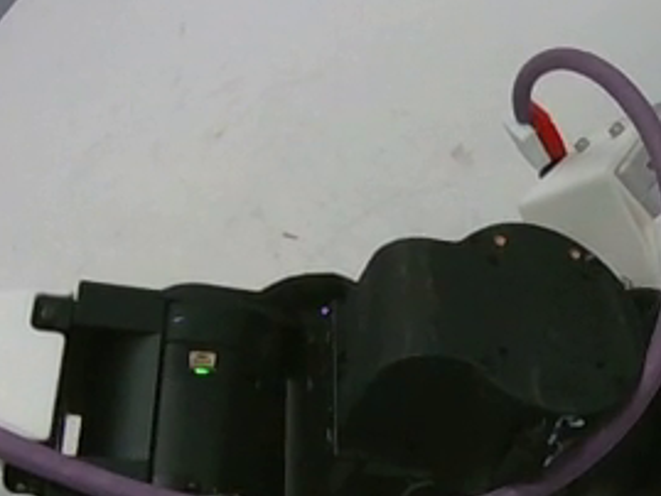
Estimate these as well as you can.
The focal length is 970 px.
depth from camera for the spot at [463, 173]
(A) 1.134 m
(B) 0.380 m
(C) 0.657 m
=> (C) 0.657 m
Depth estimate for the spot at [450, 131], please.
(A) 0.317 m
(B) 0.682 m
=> (B) 0.682 m
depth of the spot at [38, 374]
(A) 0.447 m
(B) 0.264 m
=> (B) 0.264 m
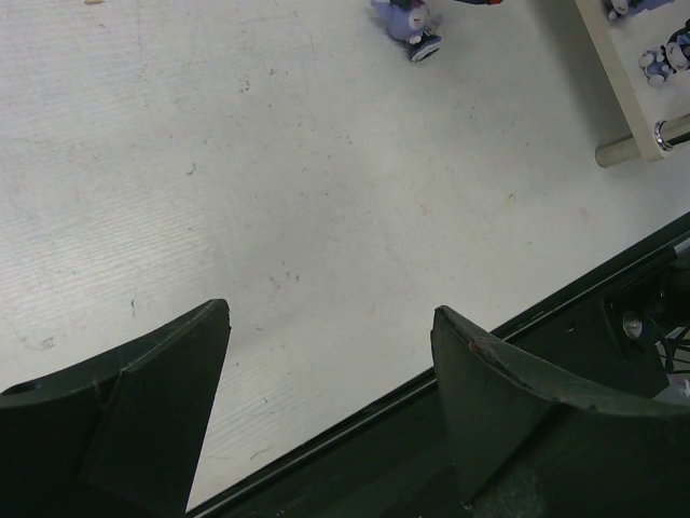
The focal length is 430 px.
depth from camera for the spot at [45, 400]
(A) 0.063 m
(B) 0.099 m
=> (A) 0.063 m
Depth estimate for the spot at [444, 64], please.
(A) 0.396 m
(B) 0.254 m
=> (A) 0.396 m
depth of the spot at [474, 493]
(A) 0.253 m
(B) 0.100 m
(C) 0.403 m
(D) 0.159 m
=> (B) 0.100 m
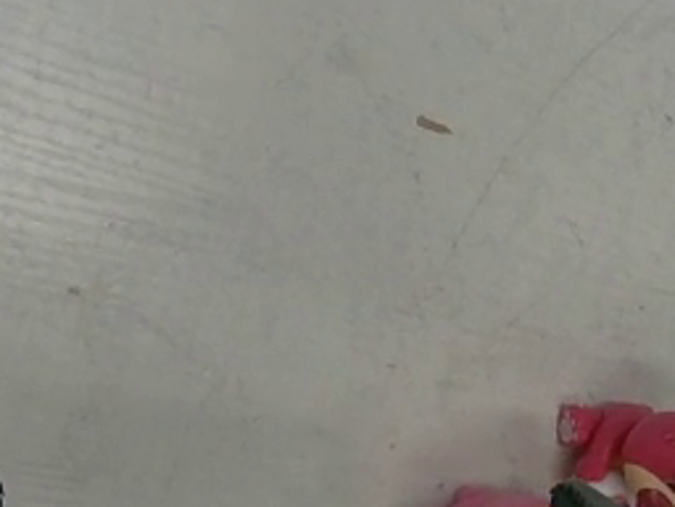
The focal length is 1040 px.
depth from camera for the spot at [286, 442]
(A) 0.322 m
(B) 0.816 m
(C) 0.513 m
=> (A) 0.322 m
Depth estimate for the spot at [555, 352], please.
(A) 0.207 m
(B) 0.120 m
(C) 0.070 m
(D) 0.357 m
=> (D) 0.357 m
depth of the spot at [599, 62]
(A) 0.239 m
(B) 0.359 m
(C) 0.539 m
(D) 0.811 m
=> (B) 0.359 m
